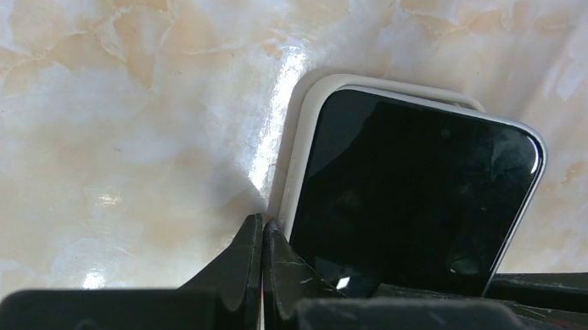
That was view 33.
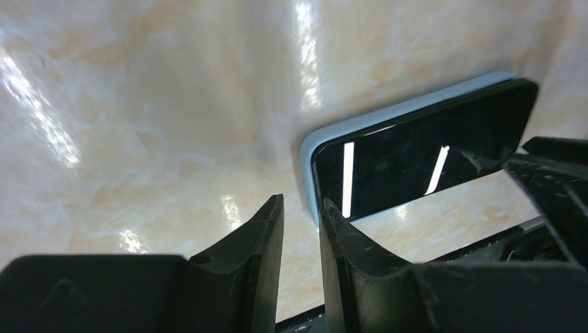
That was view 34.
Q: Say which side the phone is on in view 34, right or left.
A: right
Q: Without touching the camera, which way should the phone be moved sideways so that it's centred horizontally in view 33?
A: left
